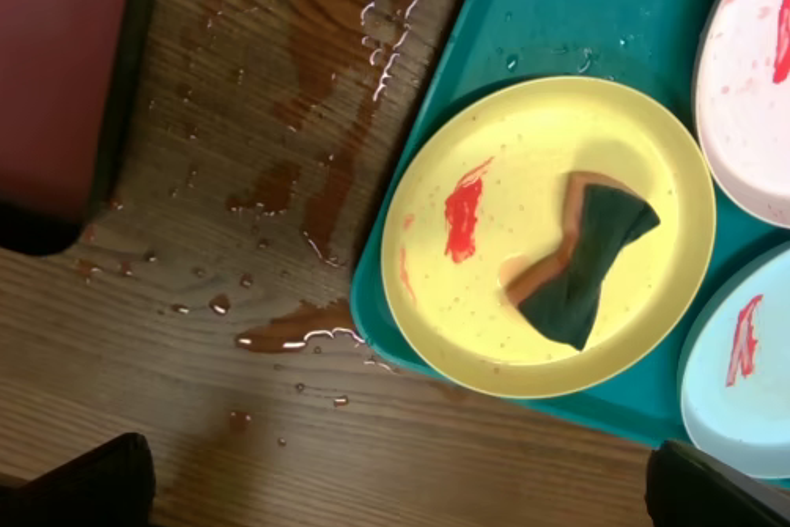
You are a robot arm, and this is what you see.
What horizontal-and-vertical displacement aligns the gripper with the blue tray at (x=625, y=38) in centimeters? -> Right: 11.5 cm and up: 7.0 cm.
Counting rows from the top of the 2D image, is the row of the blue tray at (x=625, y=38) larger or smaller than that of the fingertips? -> Smaller.
